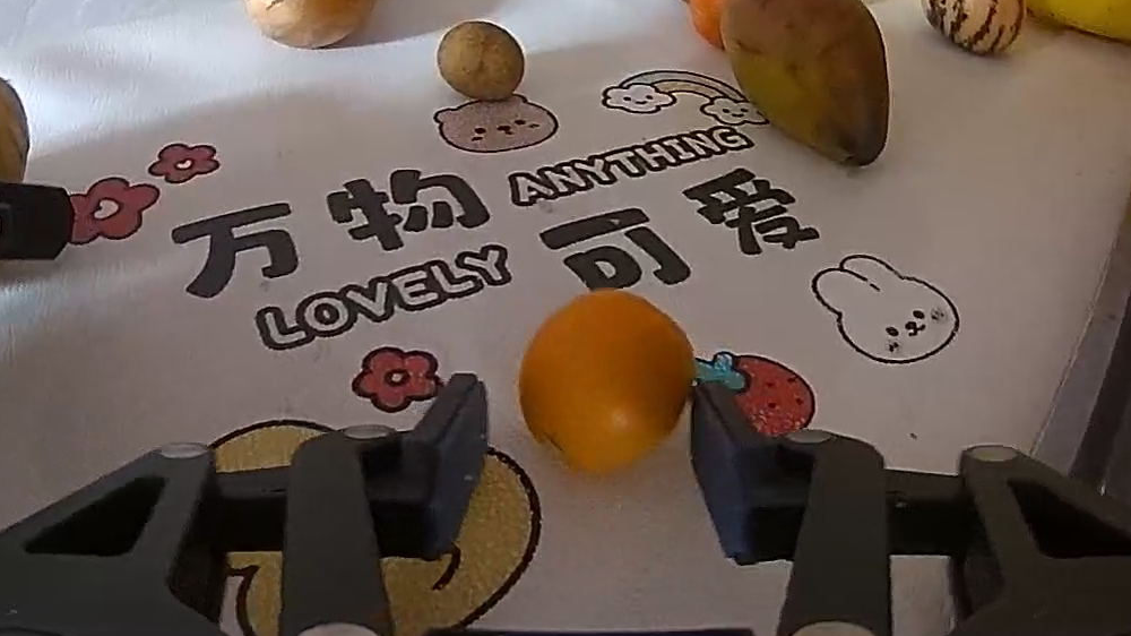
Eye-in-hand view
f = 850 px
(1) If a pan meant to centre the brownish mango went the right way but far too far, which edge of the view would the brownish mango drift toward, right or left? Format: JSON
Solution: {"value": "left"}
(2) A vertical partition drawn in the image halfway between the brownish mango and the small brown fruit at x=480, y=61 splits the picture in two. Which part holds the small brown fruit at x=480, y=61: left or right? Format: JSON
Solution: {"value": "left"}
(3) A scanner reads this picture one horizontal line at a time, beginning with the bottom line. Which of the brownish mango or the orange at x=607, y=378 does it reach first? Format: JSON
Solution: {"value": "the orange"}
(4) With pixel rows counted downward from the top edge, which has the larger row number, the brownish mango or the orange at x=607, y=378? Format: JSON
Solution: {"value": "the orange"}
